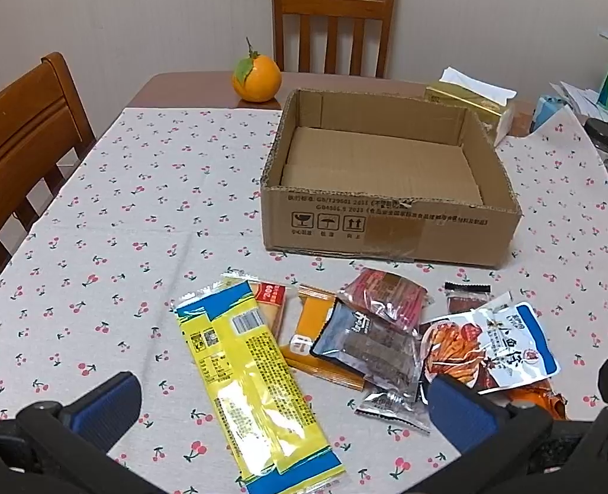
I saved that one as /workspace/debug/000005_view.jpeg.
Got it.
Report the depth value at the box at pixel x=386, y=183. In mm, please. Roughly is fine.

525

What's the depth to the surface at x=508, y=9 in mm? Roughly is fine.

1206

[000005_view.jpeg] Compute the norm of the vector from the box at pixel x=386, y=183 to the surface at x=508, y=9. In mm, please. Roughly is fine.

1153

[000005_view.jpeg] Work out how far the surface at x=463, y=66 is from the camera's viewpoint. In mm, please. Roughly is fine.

1372

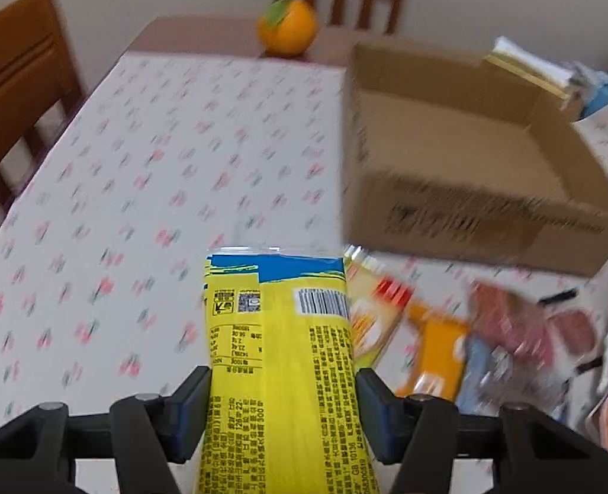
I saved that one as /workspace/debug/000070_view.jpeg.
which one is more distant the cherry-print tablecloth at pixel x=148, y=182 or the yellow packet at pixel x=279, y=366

cherry-print tablecloth

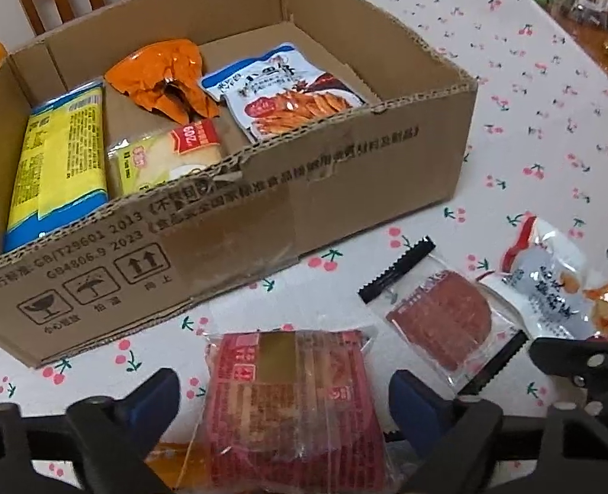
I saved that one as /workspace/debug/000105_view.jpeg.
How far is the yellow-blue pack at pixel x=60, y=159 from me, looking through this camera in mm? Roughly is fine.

236

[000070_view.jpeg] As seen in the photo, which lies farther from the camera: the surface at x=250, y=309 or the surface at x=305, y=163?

surface at x=305, y=163

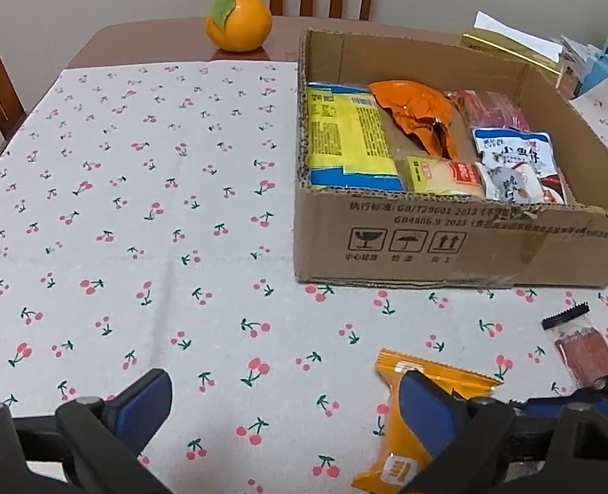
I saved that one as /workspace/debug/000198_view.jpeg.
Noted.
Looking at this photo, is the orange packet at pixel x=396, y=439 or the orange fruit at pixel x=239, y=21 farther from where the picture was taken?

orange fruit

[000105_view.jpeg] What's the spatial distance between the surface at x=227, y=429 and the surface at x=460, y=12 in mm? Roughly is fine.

440

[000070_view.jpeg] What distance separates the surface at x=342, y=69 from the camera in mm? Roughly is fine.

556

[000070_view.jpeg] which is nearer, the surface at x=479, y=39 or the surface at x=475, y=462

surface at x=475, y=462

